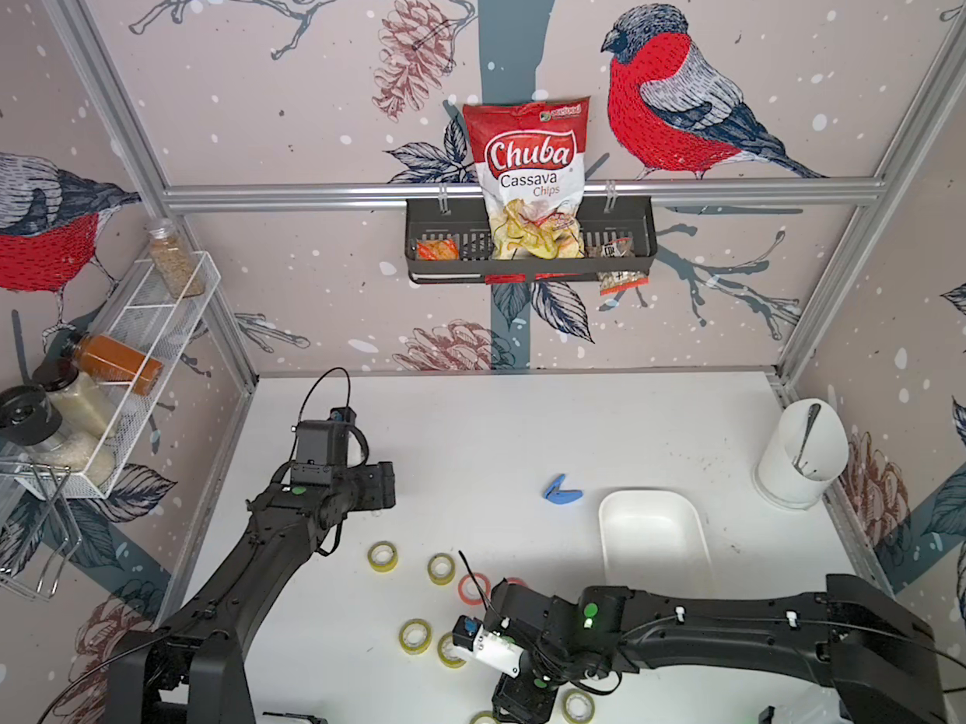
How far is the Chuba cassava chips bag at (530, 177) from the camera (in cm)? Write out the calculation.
Edge pixels: (476, 177), (585, 177)
Physical size ~ 16.3 cm
Apparent size = 585 - 476 = 109 px
Focal length ~ 570 px
Depth = focal length * physical size / apparent size = 570 * 16.3 / 109 = 85.2 cm
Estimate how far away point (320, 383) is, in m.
0.696
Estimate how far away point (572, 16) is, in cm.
78.5
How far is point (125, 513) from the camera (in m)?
0.879
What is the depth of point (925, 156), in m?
0.877
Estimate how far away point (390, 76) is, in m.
0.838
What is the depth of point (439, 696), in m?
0.836
